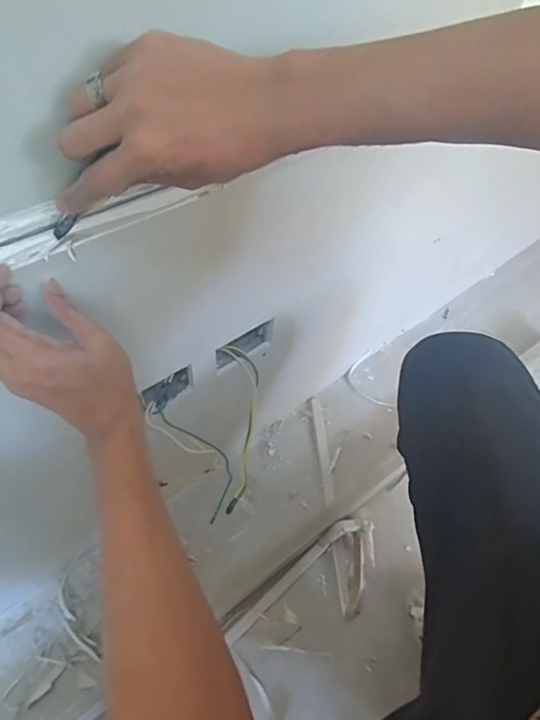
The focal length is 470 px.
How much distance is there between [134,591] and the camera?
31.0 centimetres

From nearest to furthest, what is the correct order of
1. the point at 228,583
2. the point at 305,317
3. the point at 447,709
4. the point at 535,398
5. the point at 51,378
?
the point at 51,378 < the point at 447,709 < the point at 535,398 < the point at 228,583 < the point at 305,317

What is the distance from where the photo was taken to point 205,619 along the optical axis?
0.329 metres

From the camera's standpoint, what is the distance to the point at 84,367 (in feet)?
1.191

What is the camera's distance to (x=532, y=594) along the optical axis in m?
0.441

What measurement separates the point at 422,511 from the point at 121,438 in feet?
1.108

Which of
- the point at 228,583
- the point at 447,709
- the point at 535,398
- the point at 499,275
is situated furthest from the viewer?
the point at 499,275

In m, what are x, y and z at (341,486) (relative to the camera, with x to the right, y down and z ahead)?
(0.130, 0.231, 0.852)

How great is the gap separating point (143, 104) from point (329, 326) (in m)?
0.710

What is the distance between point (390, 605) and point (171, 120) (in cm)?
74.2

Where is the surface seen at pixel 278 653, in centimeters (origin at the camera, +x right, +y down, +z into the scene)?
(1.2, 43.6, 69.3)

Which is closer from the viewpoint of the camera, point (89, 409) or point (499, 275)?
point (89, 409)

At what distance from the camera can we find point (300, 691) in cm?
66.5

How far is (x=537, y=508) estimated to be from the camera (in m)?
0.471

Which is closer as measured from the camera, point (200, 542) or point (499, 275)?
point (200, 542)

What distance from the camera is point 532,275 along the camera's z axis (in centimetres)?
118.7

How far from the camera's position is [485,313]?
1.124 metres

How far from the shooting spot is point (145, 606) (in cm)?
30.4

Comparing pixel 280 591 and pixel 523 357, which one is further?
pixel 523 357

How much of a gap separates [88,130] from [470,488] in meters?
0.485

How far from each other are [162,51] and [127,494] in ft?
0.984

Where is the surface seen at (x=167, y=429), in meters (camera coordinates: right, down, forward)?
(-0.136, 0.093, 0.620)

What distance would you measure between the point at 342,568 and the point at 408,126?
2.231 ft
